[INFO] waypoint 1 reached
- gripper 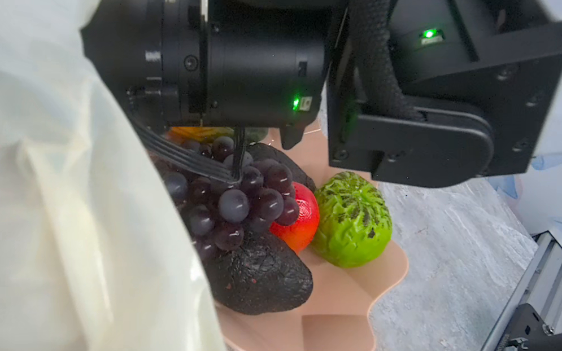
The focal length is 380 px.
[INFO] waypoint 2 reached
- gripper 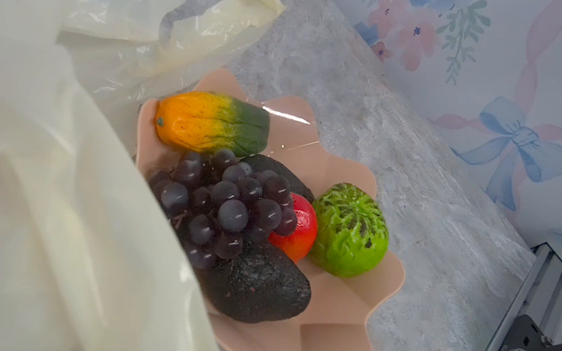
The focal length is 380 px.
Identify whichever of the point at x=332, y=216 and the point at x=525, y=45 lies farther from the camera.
the point at x=525, y=45

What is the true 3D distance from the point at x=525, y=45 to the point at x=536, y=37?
approx. 0.6 inches

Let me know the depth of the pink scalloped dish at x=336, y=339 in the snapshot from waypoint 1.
approx. 11.3 inches

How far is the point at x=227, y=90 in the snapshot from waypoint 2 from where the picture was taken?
approx. 13.7 inches

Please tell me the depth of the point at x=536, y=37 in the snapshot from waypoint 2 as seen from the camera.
approx. 26.1 inches

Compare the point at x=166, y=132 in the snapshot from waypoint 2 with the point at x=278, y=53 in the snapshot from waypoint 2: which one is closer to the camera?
the point at x=166, y=132 in the snapshot from waypoint 2

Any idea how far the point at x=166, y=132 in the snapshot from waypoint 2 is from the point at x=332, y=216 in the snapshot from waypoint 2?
approx. 5.8 inches

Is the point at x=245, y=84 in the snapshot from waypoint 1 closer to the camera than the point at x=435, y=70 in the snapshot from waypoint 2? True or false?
true

